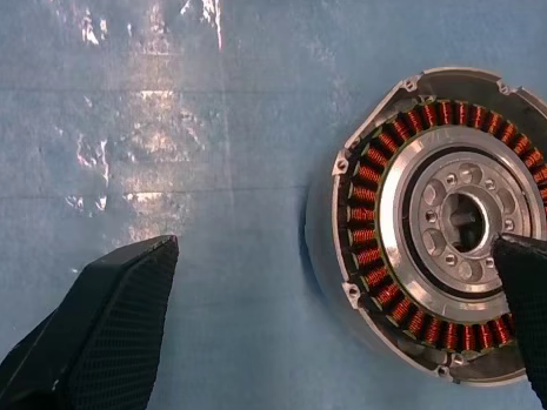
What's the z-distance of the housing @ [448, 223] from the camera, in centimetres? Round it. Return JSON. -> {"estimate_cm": 15}
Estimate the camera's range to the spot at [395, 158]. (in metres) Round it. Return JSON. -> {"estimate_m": 0.14}
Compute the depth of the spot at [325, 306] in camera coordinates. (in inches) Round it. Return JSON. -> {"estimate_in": 6}
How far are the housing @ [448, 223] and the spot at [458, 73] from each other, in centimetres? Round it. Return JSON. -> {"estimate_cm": 5}
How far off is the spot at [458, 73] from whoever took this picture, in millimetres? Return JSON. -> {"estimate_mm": 150}
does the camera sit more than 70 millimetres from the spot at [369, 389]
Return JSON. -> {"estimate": true}
